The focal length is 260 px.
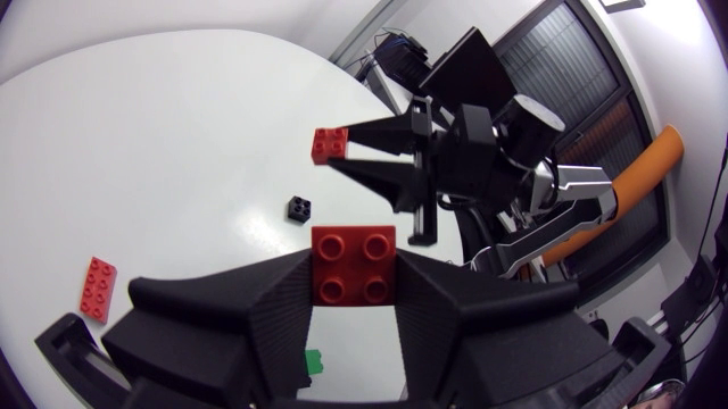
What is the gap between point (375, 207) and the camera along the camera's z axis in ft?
1.83

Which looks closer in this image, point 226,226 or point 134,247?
point 134,247

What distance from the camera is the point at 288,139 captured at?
50.1 cm

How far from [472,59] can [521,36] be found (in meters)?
1.24

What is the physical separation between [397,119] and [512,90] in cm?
158.2

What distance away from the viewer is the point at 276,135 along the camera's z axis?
48.2cm

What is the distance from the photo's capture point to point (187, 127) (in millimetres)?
350

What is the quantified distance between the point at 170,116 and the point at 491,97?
162.0 centimetres

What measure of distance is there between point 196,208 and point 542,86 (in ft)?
8.84

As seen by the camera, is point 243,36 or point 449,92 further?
point 449,92

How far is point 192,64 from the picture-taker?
42.9 centimetres

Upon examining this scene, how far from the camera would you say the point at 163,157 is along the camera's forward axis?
0.974 feet

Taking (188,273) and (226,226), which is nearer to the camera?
(188,273)

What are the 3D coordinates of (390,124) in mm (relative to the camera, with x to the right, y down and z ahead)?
(37, -58, 242)

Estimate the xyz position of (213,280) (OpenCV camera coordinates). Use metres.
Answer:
(-0.034, 0.023, 0.053)

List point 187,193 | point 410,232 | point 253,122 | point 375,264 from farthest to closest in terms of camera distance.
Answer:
1. point 410,232
2. point 253,122
3. point 187,193
4. point 375,264

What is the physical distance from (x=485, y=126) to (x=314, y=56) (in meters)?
0.82

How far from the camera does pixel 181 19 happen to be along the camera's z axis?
0.44 m

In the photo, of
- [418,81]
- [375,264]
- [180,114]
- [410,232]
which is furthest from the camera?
[418,81]

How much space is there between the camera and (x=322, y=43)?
1.15 meters

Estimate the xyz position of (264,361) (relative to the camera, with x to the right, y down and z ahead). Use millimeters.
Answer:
(-19, 38, 44)

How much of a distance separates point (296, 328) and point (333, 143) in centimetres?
18.2

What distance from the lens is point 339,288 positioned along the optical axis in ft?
0.31
